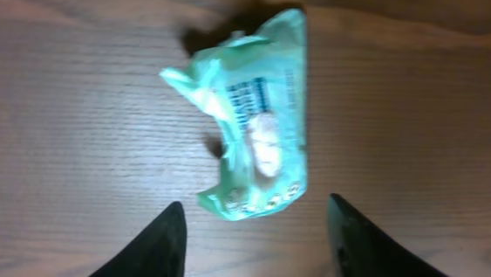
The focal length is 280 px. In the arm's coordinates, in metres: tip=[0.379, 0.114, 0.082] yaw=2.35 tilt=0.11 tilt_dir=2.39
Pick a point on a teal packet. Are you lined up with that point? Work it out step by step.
Teal packet: pixel (242, 79)
Spot straight below the gripper: (237, 142)
Gap right in the image ~ 0.003 m
Gap up in the image ~ 0.033 m
Image right, in the arm's axes = (cos(yaw), sin(yaw)) = (cos(2.35), sin(2.35)) = (-0.703, 0.711)
Image up, in the arm's axes = (-sin(yaw), cos(yaw)) = (-0.711, -0.703)
Move = gap right * image right + gap up * image up = 0.003 * (-0.703, 0.711) + 0.033 * (-0.711, -0.703) = (-0.026, -0.021) m
New position = tip + move = (0.379, 0.114) + (-0.026, -0.021) = (0.353, 0.093) m
Distance to move = sqrt((-0.026)**2 + (-0.021)**2) = 0.033 m
Lined up (within 0.02 m)? 0.033 >= 0.02, so no
